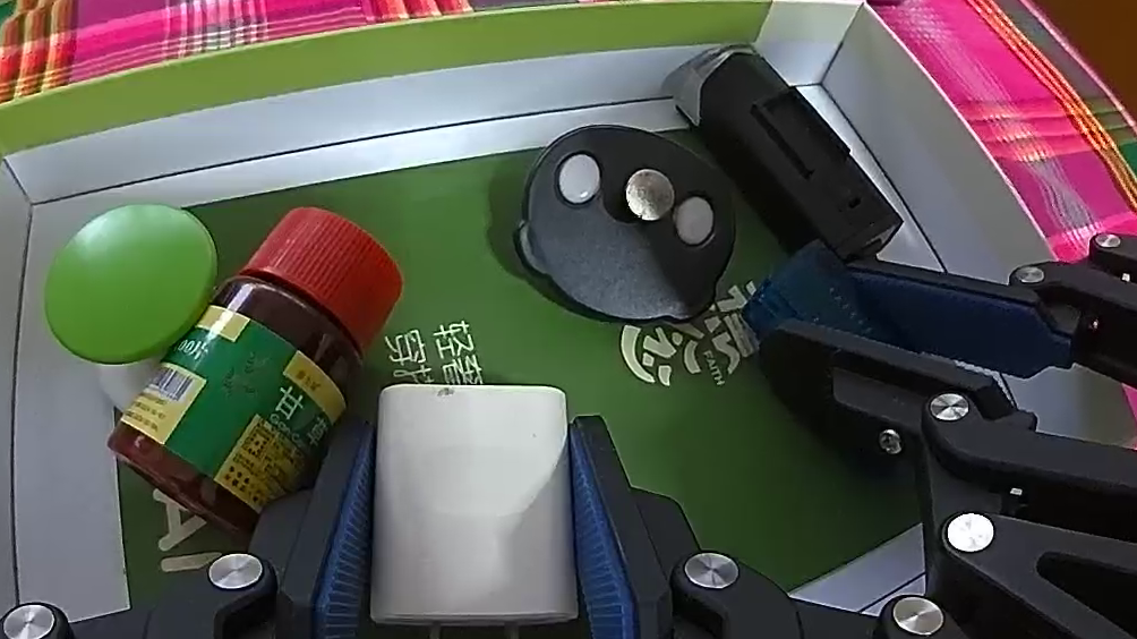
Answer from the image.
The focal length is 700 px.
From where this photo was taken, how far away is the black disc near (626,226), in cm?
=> It's roughly 14.0 cm from the lens.
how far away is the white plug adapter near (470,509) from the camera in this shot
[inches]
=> It's roughly 4.1 in from the lens.
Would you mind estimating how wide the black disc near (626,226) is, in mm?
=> About 47 mm, judging by the image.
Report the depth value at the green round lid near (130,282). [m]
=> That's 0.110 m.
